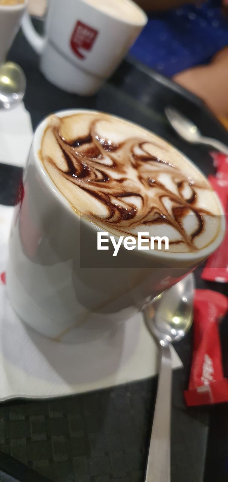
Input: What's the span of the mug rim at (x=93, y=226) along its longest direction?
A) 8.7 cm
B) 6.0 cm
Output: A
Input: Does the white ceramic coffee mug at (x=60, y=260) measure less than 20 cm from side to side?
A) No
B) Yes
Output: B
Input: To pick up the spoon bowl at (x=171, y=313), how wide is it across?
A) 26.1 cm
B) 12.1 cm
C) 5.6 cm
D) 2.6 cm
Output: D
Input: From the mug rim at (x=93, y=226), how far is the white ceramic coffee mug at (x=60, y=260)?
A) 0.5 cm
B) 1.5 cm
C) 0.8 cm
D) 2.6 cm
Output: D
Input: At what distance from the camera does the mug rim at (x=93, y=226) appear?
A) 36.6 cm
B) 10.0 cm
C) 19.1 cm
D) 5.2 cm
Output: C
